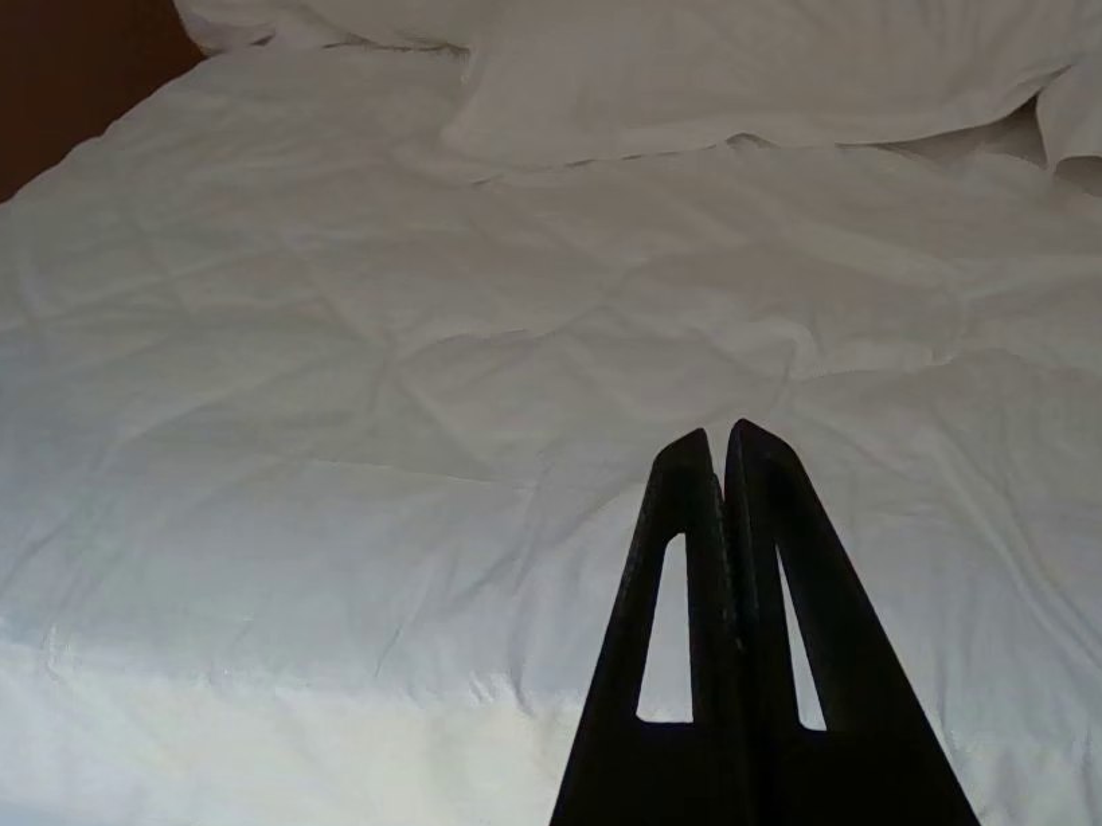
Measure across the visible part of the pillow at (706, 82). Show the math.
Actual span ≈ 59.5 cm
Endpoints: (468, 82), (1044, 82)
Span in the image = 1044 - 468 = 576 px
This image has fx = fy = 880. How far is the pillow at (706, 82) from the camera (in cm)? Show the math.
Distance from the camera = focal length × actual span / span in the image = 880 × 59.5 / 576 = 90.9 cm
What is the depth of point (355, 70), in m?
1.111
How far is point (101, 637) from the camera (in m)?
0.522
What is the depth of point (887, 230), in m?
0.799
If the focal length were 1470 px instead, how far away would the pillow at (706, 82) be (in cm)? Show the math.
Distance from the camera = focal length × actual span / span in the image = 1470 × 59.5 / 576 = 151.8 cm
